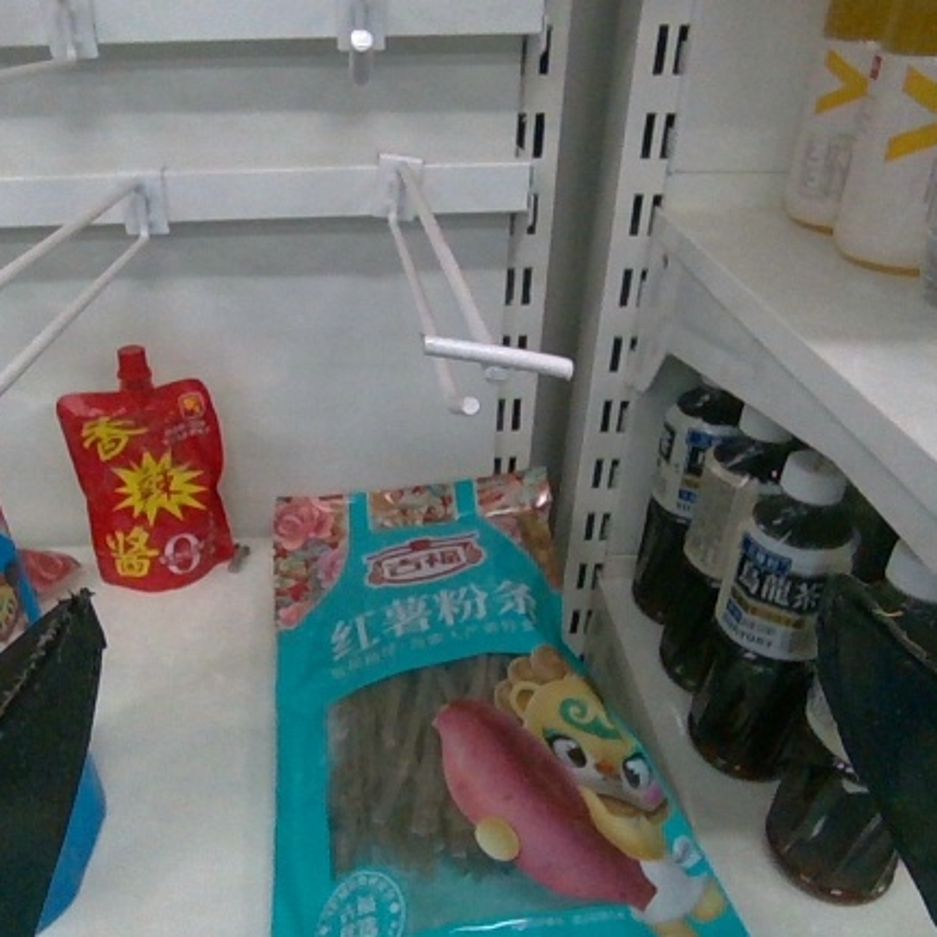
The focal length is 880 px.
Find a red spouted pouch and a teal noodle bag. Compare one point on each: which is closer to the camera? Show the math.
Red spouted pouch: pixel (146, 450), depth ≈ 56.3 cm
Teal noodle bag: pixel (465, 786), depth ≈ 40.9 cm
Depths: 40.9 < 56.3
Closer: teal noodle bag
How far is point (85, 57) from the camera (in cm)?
45.6
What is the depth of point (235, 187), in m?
0.498
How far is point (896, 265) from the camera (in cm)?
43.7
